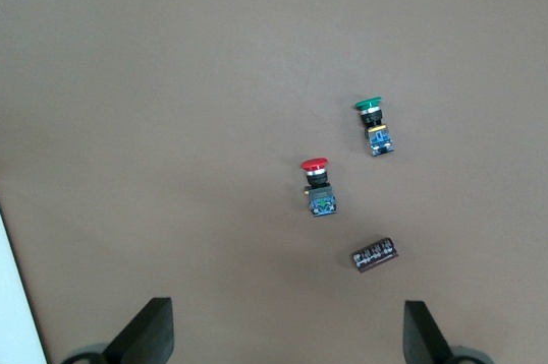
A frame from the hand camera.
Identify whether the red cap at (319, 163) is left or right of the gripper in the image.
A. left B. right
B.

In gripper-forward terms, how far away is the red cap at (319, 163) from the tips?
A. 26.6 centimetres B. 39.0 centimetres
B.

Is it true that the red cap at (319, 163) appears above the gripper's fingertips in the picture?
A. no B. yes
B.

